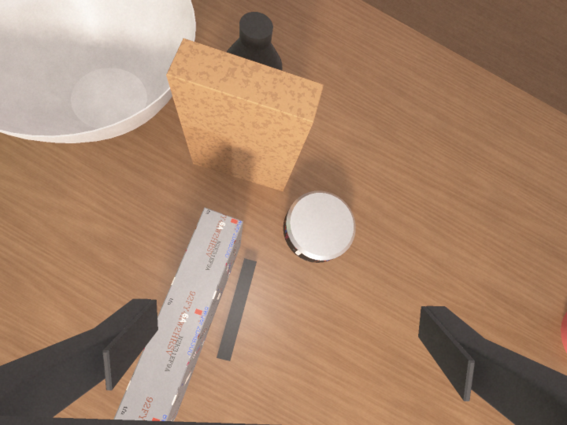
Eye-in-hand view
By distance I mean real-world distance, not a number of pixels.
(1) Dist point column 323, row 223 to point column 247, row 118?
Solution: 159 mm
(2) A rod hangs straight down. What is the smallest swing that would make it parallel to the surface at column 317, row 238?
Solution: 90 deg
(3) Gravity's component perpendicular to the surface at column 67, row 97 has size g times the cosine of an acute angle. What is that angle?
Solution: 47 deg
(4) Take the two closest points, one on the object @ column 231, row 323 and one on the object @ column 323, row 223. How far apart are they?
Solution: 43 mm
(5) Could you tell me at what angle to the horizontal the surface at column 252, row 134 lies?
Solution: 90 deg
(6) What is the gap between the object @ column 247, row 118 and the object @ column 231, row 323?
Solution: 98 mm
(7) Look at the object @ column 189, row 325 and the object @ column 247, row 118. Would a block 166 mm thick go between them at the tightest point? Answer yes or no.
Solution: No
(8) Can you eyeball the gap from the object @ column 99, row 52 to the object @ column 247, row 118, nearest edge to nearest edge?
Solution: 8 mm
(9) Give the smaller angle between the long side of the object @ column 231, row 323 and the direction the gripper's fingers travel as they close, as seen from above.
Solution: 78 deg
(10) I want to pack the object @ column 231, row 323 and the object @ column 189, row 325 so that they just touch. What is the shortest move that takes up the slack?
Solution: 10 mm
